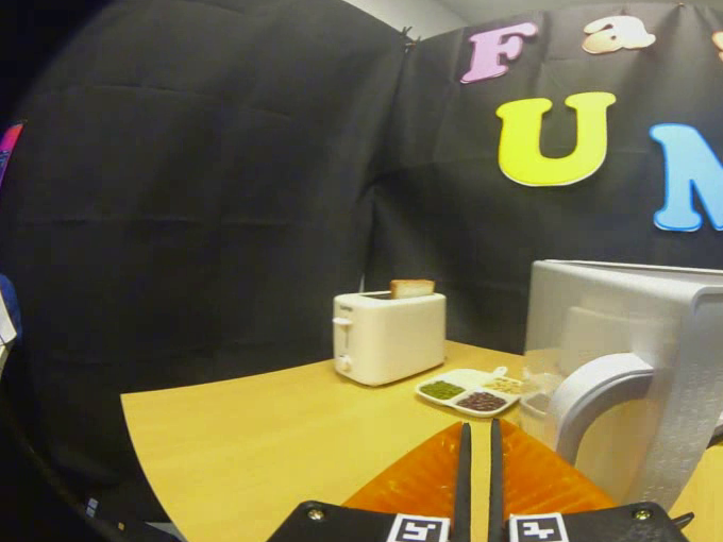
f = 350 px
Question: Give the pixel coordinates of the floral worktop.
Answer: No floral worktop in view, so I can't say.

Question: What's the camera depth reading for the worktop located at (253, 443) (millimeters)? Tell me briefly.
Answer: It's 383mm away.

